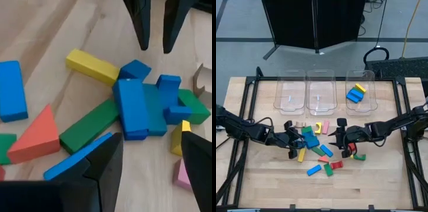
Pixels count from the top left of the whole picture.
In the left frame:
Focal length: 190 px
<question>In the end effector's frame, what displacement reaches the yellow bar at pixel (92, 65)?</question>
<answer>Left by 6.4 cm, then up by 1.8 cm, then forward by 16.0 cm</answer>
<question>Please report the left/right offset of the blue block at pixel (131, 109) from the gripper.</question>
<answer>Left by 1.2 cm</answer>
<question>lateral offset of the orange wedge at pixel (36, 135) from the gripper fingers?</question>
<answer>Left by 9.6 cm</answer>
